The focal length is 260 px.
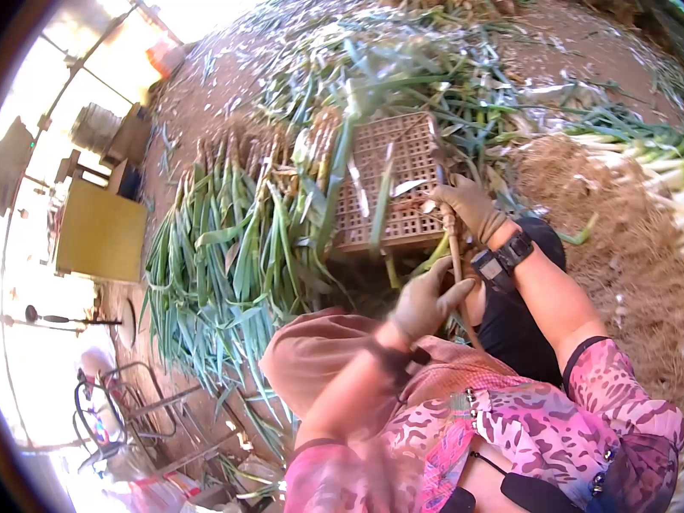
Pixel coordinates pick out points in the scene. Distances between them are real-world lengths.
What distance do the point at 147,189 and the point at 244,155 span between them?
1700mm

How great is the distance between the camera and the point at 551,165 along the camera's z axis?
63.3 cm

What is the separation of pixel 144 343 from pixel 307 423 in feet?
6.448

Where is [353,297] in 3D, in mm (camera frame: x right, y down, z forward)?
(39, 138, 878)

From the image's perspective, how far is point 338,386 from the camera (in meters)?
0.328

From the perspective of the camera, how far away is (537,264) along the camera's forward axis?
11.11 inches

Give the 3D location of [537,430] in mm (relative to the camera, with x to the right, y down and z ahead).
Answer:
(170, 161, 148)

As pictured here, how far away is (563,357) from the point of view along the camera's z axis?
0.836ft

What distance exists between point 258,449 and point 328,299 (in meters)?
0.943

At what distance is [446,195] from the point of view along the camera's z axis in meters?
0.357

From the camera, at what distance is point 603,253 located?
472mm

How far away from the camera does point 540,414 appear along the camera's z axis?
16.4 centimetres

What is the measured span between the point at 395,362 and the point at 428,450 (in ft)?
0.488

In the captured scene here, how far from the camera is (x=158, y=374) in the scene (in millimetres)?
1369

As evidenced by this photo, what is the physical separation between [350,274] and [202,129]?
172.3 centimetres

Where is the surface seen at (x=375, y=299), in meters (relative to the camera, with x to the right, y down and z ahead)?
(0.119, 0.156, 0.940)

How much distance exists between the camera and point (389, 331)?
1.159 ft
